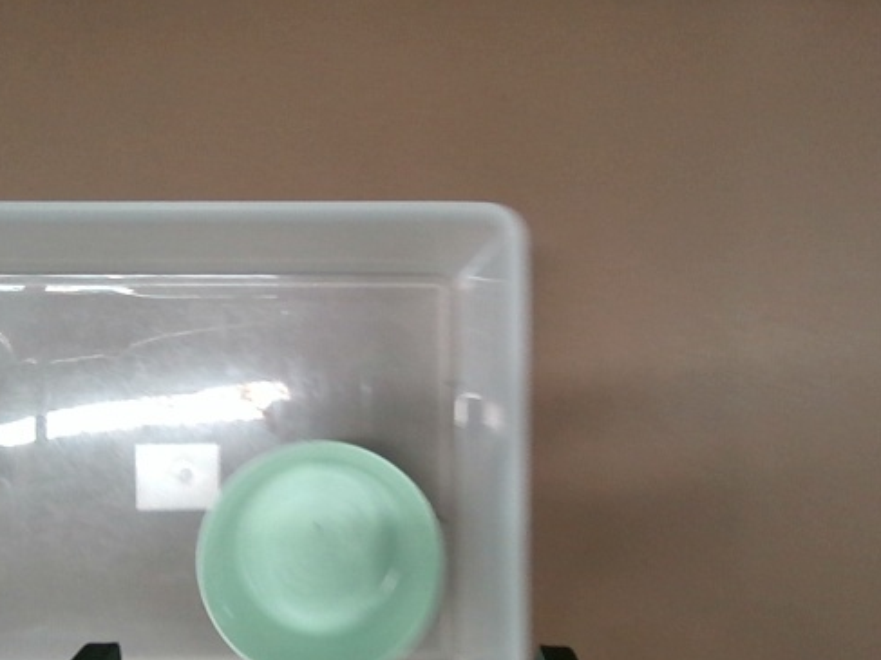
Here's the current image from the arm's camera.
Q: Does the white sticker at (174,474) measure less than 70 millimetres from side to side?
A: Yes.
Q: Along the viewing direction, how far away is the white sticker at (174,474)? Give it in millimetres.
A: 385 millimetres.
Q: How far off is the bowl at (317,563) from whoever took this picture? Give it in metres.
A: 0.390 metres.
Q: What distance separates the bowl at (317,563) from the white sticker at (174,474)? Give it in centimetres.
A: 9.3 centimetres.
